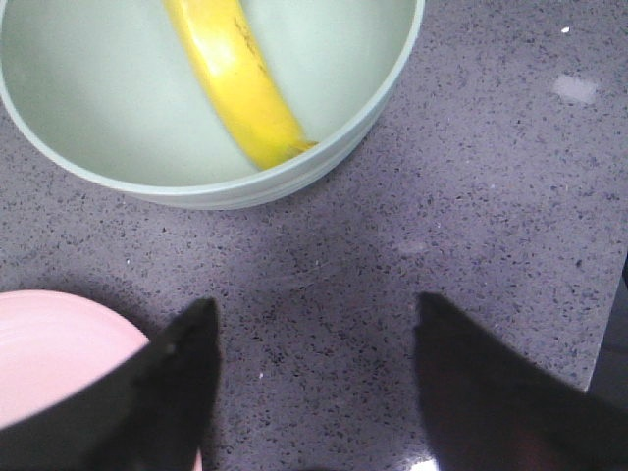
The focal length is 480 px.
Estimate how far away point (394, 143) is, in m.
0.285
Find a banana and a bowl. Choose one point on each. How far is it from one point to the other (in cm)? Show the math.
Banana: at (212, 28), depth ~ 25.5 cm
Bowl: at (99, 87), depth ~ 25.7 cm
Offset across the image ~ 6.7 cm
Depth offset = 25.7 - 25.5 = 0.2 cm
Straight-line distance = sqrt(offset across the image**2 + depth offset**2) = sqrt(6.7**2 + 0.2**2) = 6.7 cm
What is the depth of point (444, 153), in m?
0.280
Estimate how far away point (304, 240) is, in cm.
26.9
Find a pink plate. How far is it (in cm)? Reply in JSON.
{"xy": [62, 339], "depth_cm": 25.3}
